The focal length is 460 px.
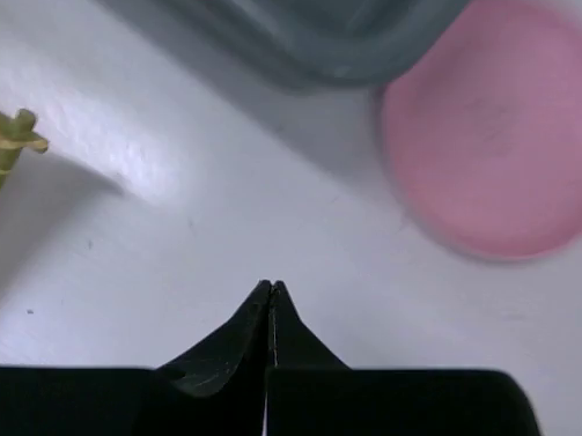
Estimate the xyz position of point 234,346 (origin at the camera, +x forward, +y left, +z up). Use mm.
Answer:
(89, 11, -25)

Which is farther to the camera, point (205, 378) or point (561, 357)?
point (561, 357)

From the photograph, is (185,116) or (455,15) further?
(185,116)

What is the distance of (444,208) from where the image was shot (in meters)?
0.351

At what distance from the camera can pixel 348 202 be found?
0.343m

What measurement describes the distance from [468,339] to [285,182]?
0.189 m

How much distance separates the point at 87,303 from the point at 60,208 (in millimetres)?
69

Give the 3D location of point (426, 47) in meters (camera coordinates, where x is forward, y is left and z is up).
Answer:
(0.203, -0.060, 0.076)

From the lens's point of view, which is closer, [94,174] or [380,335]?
[94,174]

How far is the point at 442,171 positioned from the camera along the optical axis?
0.352 m

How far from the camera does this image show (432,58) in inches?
13.92

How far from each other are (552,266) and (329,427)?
39.4 cm

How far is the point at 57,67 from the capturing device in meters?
0.317

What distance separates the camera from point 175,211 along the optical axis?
1.068 ft

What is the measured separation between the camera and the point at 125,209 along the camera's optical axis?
0.321 m

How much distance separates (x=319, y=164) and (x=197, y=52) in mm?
120

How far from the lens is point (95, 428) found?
0.101 ft

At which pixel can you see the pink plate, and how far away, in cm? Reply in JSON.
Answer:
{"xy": [505, 124], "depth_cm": 36.0}
